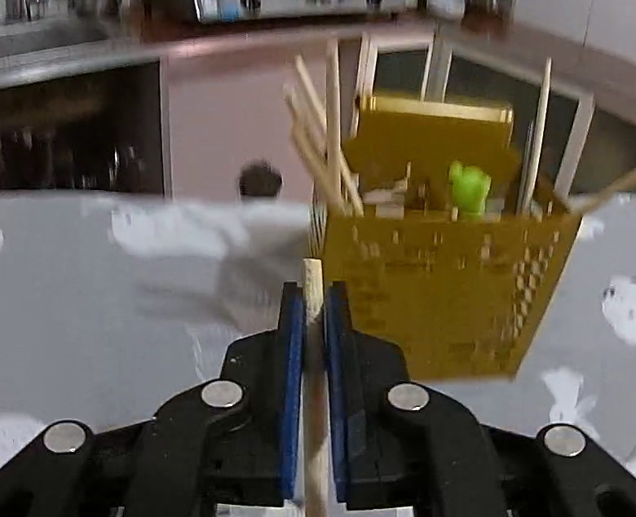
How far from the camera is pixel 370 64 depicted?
1.33m

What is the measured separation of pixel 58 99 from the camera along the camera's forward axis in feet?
2.99

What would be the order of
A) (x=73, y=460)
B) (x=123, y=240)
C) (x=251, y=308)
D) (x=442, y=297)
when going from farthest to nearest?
(x=123, y=240)
(x=251, y=308)
(x=442, y=297)
(x=73, y=460)

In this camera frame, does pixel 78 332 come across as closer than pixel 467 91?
Yes

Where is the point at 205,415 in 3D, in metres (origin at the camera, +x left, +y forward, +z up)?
(0.017, 0.076, -0.025)

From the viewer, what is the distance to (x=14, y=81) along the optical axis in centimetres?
74.8

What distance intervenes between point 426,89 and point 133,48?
98.1 cm

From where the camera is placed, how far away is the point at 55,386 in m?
0.28

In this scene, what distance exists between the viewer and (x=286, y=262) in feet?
1.34

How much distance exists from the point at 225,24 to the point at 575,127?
3.107 feet

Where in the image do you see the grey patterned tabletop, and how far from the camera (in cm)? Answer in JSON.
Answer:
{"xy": [4, 276], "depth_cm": 34.7}

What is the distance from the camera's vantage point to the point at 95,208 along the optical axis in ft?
1.41

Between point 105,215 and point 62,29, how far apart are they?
87.4 cm

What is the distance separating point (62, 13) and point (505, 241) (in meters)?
1.36

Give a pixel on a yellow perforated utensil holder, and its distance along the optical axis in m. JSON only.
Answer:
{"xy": [444, 300], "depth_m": 0.288}

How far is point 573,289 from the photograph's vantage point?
41.1 centimetres

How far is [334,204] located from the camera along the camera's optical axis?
0.24 metres

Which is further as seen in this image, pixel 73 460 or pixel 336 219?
pixel 336 219

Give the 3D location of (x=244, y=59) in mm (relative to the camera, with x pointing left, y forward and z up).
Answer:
(175, 1111, 463)
